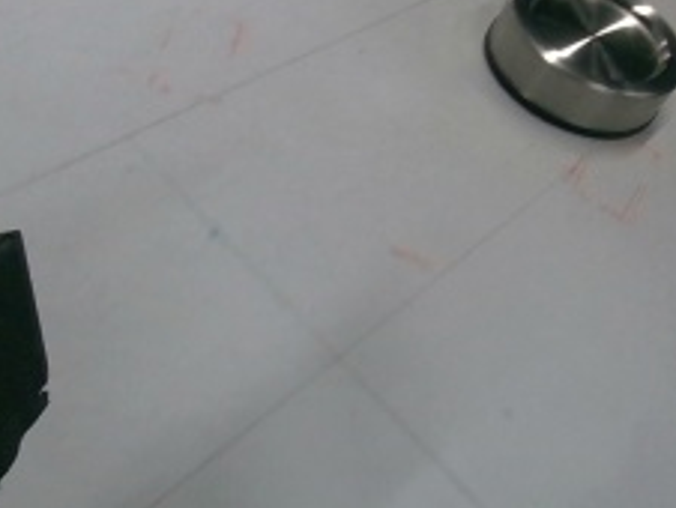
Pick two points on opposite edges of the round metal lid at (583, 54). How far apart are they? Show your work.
Physical size ≈ 6.7 cm
Opposite edges: (505, 5), (663, 104)
Size in pixels = √((663 - 505)² + (104 - 5)²) = 186 px
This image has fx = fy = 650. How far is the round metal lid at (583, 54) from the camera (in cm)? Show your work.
Distance from the camera = focal length · physical size / size in pixels = 650 · 6.7 / 186 = 23.4 cm
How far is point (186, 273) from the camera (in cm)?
17.4
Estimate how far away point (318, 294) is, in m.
0.180
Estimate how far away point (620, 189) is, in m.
0.229
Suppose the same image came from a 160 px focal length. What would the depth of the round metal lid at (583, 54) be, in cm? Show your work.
Distance from the camera = focal length · physical size / size in pixels = 160 · 6.7 / 186 = 5.8 cm
